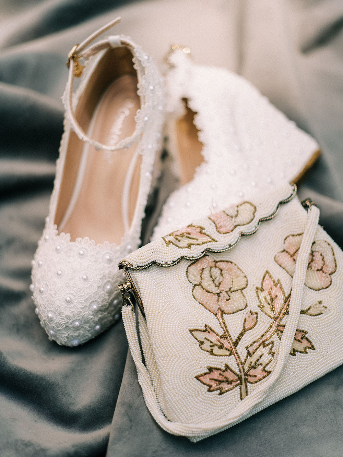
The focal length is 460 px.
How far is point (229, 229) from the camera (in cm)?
27.3
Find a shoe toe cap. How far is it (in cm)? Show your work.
Location: (75, 289)
Edge pixels: (68, 241), (82, 342)
Size in pixels = sqrt((82 - 68)**2 + (342 - 241)**2) = 102 px
Real size ~ 6.4 cm
Depth = focal length * real size / size in pixels = 460 * 6.4 / 102 = 28.9 cm
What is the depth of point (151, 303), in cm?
25.4
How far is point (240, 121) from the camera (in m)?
0.359
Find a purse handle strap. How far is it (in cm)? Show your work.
Location: (255, 395)
Edge pixels: (156, 421), (317, 225)
Size in pixels = sqrt((317 - 156)**2 + (421 - 225)**2) = 254 px
Real size ~ 14.0 cm
Depth = focal length * real size / size in pixels = 460 * 14.0 / 254 = 25.4 cm
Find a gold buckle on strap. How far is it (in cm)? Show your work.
Location: (75, 61)
Edge pixels: (72, 47), (79, 77)
Size in pixels = sqrt((79 - 72)**2 + (77 - 47)**2) = 31 px
Real size ~ 2.1 cm
Depth = focal length * real size / size in pixels = 460 * 2.1 / 31 = 31.2 cm
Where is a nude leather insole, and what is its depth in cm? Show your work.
Location: (106, 168)
Edge pixels: (93, 238), (126, 76)
Size in pixels = sqrt((126 - 93)**2 + (238 - 76)**2) = 165 px
Real size ~ 12.8 cm
Depth = focal length * real size / size in pixels = 460 * 12.8 / 165 = 35.7 cm
